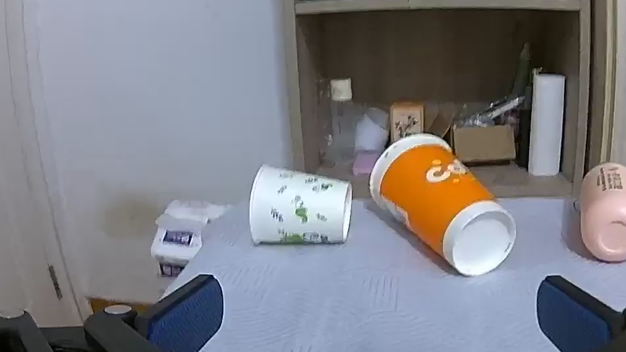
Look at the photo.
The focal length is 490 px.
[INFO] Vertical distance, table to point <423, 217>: 0.038 meters
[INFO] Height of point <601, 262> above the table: 0.000 meters
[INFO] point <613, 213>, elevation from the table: 0.048 meters
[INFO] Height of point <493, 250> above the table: 0.018 meters
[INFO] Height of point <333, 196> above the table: 0.050 meters
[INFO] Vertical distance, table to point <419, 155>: 0.076 meters
